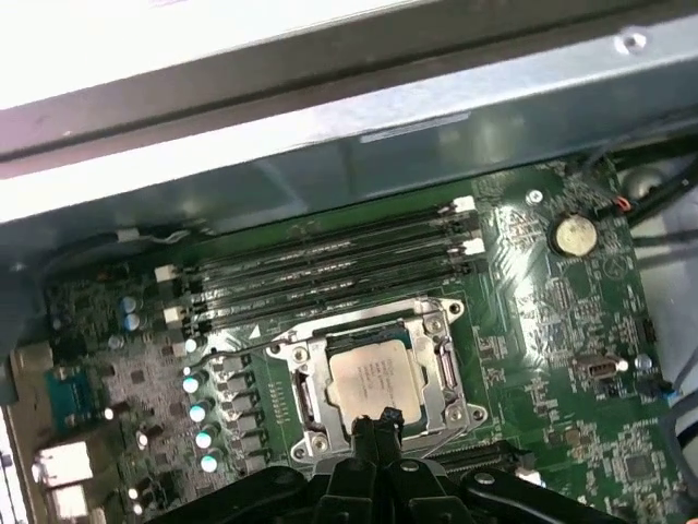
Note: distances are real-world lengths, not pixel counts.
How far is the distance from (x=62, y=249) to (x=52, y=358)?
0.221 ft

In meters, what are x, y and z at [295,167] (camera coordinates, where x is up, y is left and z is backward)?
(0.030, 0.016, -0.130)

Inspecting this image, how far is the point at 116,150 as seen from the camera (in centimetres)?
7.4

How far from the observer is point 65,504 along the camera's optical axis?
7.89 inches

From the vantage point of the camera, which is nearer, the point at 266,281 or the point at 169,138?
the point at 169,138

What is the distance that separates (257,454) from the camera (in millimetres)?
223

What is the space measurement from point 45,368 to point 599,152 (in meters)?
0.29

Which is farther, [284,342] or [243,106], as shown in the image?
[284,342]

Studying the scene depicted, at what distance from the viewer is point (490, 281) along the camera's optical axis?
222 mm

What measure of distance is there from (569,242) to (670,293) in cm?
7.3

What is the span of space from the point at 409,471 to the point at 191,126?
9.5 centimetres

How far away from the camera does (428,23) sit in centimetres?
7.1

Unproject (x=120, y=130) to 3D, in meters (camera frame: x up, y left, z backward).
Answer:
(0.024, 0.039, -0.074)

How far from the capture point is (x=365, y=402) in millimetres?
216

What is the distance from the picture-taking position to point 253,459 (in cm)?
22.0

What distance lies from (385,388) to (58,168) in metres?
0.17

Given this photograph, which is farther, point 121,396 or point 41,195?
point 121,396

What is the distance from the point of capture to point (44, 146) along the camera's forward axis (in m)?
0.07

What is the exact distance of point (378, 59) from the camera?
7.1 cm

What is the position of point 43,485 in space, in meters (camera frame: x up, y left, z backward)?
(-0.101, 0.142, -0.199)

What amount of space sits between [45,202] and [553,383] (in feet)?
0.75
